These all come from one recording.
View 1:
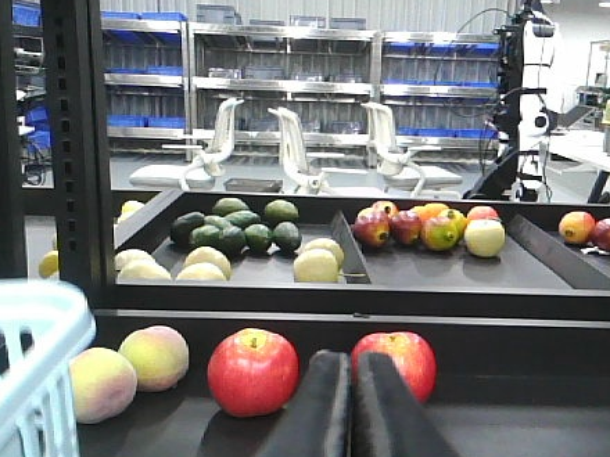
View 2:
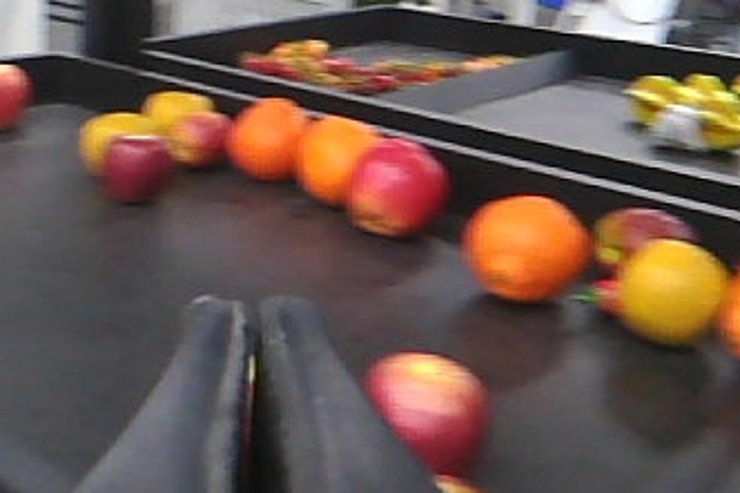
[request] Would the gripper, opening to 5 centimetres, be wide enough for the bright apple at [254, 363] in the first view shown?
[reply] Nope.
